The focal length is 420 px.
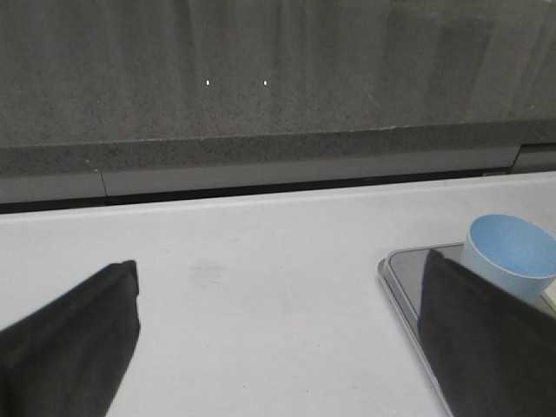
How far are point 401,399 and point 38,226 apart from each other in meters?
0.44

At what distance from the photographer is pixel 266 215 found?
55.1 cm

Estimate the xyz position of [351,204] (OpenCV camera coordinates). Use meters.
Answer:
(0.099, 0.021, 0.577)

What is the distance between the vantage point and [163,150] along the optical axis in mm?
516

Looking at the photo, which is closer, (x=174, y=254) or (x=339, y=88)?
(x=174, y=254)

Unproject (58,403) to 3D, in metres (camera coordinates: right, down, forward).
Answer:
(-0.037, 0.036, 0.072)

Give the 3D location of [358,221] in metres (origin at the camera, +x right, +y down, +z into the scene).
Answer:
(0.103, 0.042, 0.549)

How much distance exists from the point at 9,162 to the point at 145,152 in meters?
0.15

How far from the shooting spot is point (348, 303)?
0.45m

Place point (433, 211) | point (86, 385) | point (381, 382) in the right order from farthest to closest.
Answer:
point (433, 211), point (381, 382), point (86, 385)

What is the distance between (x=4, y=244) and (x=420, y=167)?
541mm

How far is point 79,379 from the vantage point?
7.9cm

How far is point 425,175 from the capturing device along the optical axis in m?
0.63

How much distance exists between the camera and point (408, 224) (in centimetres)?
55.0

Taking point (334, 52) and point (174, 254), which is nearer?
point (174, 254)

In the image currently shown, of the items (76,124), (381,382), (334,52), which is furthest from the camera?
(334,52)

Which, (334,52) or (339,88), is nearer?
(339,88)

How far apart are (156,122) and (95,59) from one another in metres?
0.24

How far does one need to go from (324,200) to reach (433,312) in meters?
0.48

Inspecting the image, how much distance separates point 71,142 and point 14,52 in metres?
0.33

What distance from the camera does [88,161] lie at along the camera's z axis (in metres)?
0.51

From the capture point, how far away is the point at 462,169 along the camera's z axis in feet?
2.10

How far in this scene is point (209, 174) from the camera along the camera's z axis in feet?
1.82
